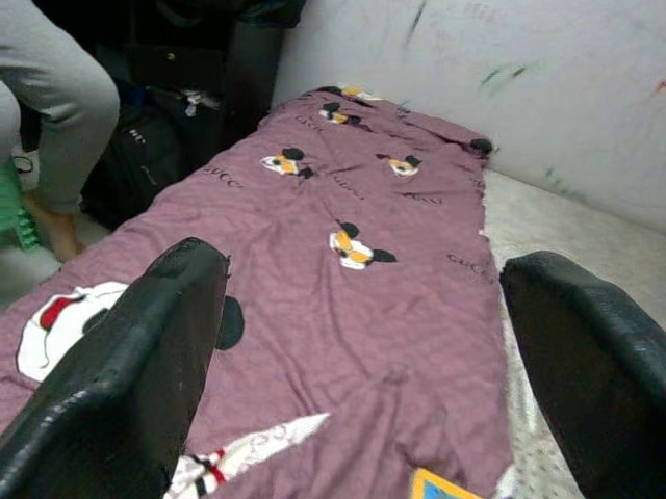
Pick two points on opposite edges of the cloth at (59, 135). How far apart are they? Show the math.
Physical size: about 38.2 cm
Endpoints: (59, 29), (59, 211)
Apparent size = 211 - 29 = 182 px
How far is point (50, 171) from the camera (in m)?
0.868
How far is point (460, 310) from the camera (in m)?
0.663
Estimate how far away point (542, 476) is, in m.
0.486
